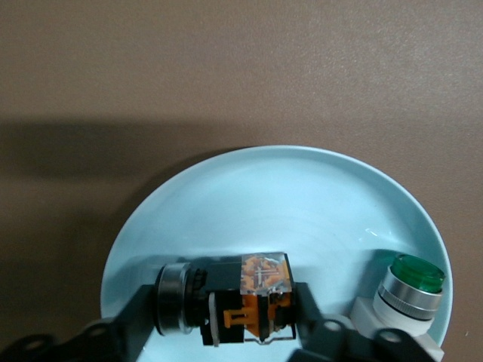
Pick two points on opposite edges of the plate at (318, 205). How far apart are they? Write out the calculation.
True span ~ 15.9 cm
Opposite edges: (125, 225), (446, 252)
Span in the image = sqrt((446 - 125)**2 + (252 - 225)**2) = 322 px
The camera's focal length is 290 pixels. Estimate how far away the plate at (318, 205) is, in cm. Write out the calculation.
Distance from the camera = focal length * true span / span in the image = 290 * 15.9 / 322 = 14.3 cm
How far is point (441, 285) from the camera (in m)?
0.140
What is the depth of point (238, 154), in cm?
13.6
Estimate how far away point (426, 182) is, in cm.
15.4
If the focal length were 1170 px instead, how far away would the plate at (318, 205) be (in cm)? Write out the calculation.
Distance from the camera = focal length * true span / span in the image = 1170 * 15.9 / 322 = 57.8 cm
